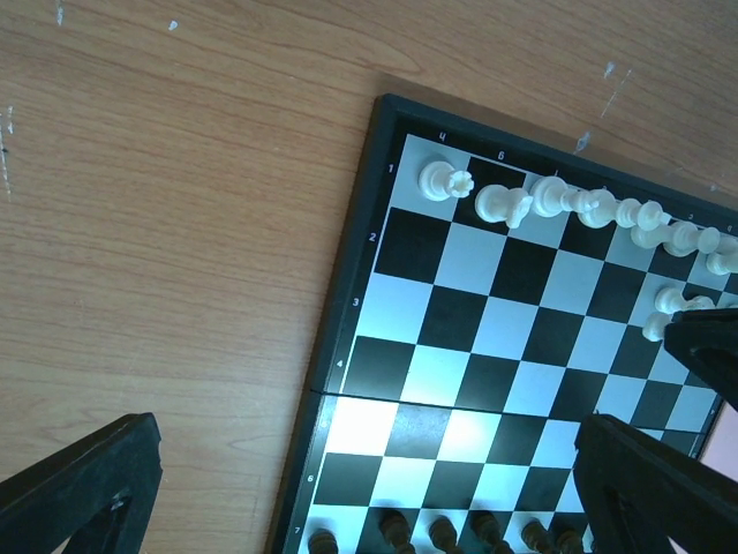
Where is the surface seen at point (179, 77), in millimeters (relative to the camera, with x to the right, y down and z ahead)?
(-77, -84, 186)

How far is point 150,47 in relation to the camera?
180 millimetres

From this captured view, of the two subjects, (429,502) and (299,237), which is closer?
(299,237)

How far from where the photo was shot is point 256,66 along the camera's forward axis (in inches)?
7.56

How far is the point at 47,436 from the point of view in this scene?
208mm

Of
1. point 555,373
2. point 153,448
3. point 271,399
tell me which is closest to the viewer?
point 153,448

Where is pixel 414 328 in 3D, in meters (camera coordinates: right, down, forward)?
(0.025, 0.024, 0.224)

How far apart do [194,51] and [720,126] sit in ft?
0.945

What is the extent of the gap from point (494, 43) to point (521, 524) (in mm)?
275

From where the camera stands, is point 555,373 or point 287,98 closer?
point 287,98

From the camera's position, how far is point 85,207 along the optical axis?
0.188m

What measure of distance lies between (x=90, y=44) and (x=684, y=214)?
300mm

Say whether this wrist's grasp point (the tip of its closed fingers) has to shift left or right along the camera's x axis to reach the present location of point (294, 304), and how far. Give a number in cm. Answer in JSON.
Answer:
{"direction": "left", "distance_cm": 3.5}

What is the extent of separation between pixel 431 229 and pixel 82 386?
17.8 cm

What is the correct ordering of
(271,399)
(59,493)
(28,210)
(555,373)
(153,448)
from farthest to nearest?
(555,373), (271,399), (28,210), (153,448), (59,493)

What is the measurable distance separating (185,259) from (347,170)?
8.5cm

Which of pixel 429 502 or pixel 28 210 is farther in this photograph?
pixel 429 502

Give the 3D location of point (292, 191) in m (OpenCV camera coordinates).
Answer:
(-0.033, -0.041, 0.209)

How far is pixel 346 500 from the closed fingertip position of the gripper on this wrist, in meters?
0.167

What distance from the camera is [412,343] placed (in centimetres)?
22.6

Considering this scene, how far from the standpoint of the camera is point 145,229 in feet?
0.645

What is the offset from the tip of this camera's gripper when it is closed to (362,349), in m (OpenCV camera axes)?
(-0.002, 0.000, 0.125)

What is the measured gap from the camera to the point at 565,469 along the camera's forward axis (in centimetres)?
27.5

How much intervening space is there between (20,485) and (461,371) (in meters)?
0.202

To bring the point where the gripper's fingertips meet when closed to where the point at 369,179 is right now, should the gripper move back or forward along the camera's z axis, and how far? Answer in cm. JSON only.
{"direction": "forward", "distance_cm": 10.6}

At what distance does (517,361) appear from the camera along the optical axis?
0.245m

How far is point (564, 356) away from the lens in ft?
0.827
